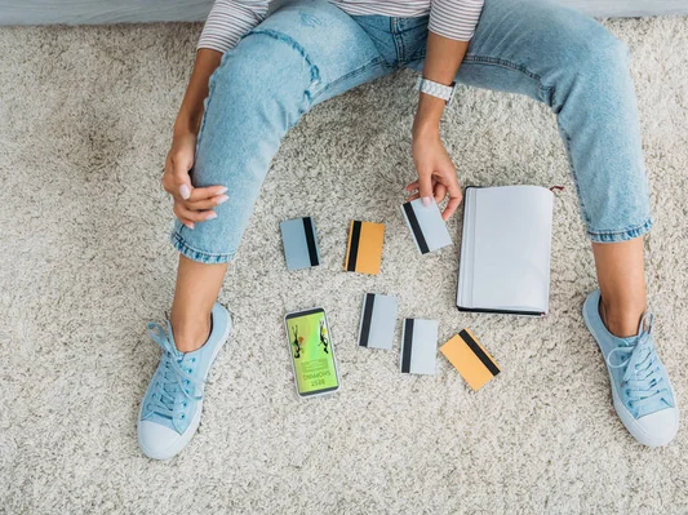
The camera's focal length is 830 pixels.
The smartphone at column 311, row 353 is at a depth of 1.29 metres.
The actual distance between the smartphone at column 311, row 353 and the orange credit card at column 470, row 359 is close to 0.25 metres.
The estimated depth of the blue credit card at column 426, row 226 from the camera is 1.30 metres.
